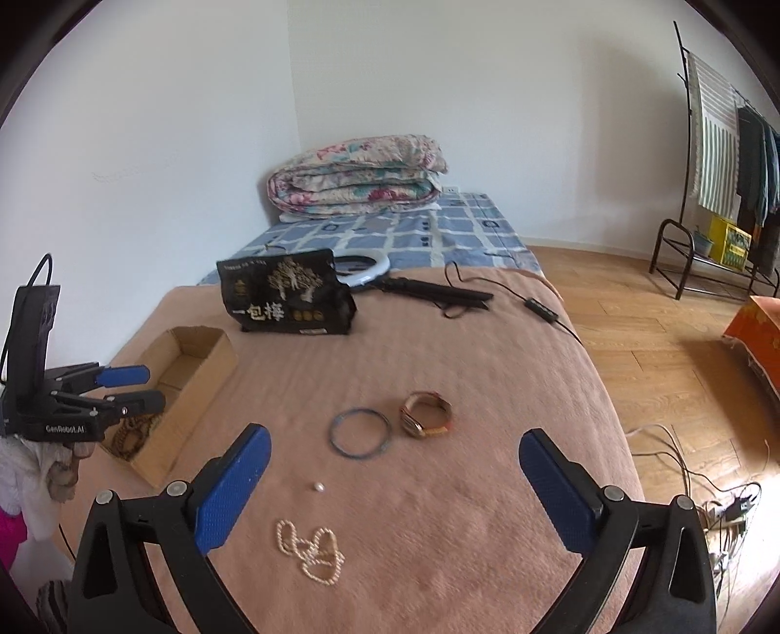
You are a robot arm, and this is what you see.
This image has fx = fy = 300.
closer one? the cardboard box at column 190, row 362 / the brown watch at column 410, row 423 The brown watch.
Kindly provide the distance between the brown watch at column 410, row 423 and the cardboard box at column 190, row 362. 0.408 m.
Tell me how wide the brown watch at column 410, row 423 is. 0.060 m.
